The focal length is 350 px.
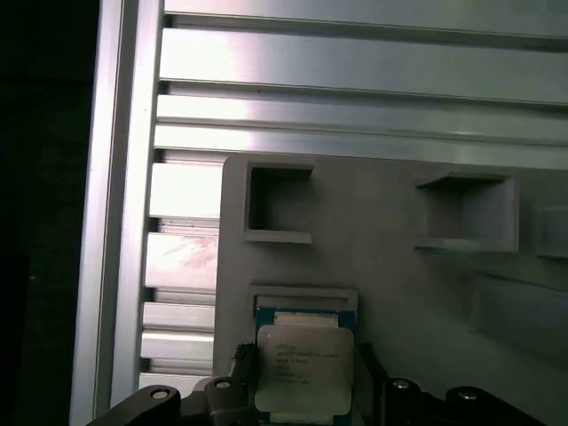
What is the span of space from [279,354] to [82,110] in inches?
44.26

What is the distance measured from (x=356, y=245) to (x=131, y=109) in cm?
15.0

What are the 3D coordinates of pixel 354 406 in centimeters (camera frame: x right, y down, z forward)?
(3.1, 8.2, 15.2)

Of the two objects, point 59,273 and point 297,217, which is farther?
point 59,273

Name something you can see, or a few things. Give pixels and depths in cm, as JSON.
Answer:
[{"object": "cpu", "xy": [296, 374], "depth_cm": 15.2}]

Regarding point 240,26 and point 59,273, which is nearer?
point 240,26

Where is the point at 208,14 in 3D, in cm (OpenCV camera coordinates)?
(-4.4, -12.0, 20.5)

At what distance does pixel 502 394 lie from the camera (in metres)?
0.19

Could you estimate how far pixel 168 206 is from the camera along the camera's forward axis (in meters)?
0.20

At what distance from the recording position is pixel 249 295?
0.596 ft

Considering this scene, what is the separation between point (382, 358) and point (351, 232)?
72mm

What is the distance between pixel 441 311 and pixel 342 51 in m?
0.16

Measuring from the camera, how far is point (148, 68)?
0.20 m

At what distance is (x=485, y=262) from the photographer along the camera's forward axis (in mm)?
195

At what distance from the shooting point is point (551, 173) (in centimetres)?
19.9

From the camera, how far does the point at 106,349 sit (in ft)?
0.65

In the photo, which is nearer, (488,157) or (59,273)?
(488,157)

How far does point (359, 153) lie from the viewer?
204 millimetres
